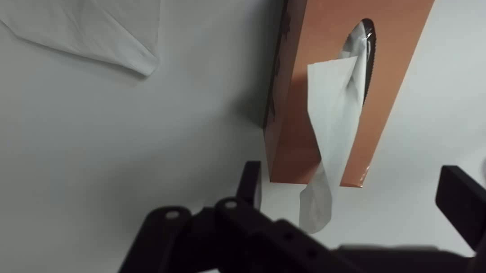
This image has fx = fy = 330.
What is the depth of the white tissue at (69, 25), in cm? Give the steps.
Actual span ~ 16.2 cm
Edge pixels: (6, 25), (158, 25)
Span in the image = 158 - 6 = 152 px
Distance = focal length * actual span / span in the image = 330 * 16.2 / 152 = 35.2 cm
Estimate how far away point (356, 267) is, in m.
0.077
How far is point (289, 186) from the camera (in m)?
0.543
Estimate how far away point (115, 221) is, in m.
0.535
